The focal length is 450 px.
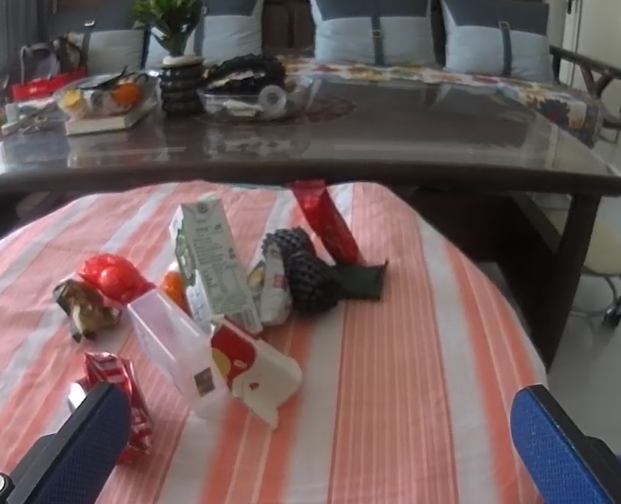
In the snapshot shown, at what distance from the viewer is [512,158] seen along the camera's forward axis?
2.330 ft

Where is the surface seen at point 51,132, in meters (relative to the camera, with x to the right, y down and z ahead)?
(-0.594, -0.275, 0.898)

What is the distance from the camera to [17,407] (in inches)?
11.84

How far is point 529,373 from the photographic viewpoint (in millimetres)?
332

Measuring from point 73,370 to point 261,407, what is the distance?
174 millimetres

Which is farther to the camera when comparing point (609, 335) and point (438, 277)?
point (609, 335)

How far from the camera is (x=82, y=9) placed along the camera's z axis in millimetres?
1895

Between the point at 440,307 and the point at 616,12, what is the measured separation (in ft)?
10.28

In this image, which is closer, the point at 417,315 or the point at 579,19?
the point at 417,315

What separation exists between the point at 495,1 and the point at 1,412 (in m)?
2.31

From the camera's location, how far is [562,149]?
2.539 feet

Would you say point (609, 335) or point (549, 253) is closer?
point (549, 253)

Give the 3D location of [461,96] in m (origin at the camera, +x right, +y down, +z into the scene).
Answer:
(0.401, -0.418, 1.115)

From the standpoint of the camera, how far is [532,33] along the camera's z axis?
5.891 ft

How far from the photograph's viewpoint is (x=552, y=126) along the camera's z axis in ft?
3.02

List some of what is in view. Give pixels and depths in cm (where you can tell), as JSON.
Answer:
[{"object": "stool", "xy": [614, 250], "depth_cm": 95.7}, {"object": "can", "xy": [132, 382]}]

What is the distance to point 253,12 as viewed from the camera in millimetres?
1867

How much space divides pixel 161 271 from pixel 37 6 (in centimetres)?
233.1
